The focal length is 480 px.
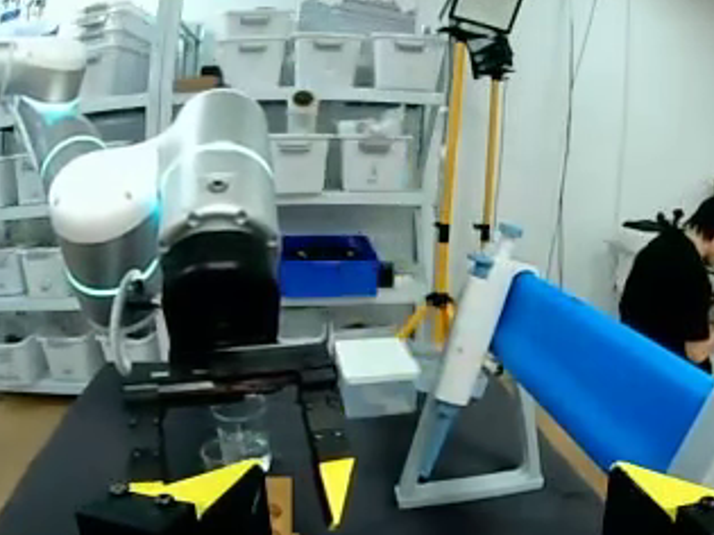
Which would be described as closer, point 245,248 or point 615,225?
point 245,248

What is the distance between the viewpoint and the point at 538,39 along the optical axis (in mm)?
2315

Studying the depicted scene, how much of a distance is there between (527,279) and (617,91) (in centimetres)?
274.3

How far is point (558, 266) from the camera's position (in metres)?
2.604

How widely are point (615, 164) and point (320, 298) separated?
6.326 feet

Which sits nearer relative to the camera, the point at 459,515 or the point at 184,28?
the point at 459,515

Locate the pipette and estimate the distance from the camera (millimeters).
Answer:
[465, 350], 348 millimeters

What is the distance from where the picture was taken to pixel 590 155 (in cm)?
249.7

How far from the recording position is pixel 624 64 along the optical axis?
2387 millimetres

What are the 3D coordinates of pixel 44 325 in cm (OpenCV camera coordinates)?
(-169.4, 26.6, 215.1)

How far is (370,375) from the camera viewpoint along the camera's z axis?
0.628 meters

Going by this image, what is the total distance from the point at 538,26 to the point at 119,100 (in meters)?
2.152

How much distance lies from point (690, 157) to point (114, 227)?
10.839 feet

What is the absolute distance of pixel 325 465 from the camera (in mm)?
247

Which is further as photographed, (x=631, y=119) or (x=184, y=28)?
(x=631, y=119)

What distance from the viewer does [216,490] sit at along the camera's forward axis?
9.0 cm

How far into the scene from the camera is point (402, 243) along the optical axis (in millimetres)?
2521

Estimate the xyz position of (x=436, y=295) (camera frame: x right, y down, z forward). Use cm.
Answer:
(31.7, 11.2, 189.9)
